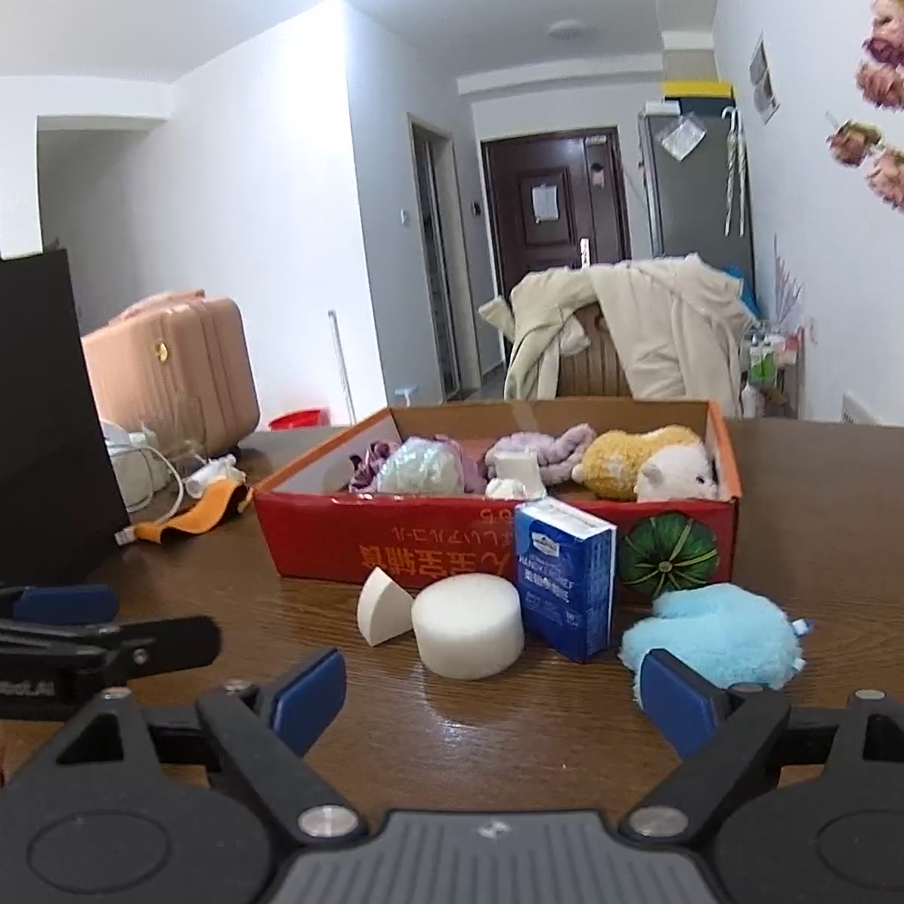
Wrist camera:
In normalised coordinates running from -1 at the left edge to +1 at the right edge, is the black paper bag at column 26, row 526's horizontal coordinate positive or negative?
Negative.
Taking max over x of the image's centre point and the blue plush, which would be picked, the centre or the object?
The object.
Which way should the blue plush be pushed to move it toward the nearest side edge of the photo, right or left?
Right.
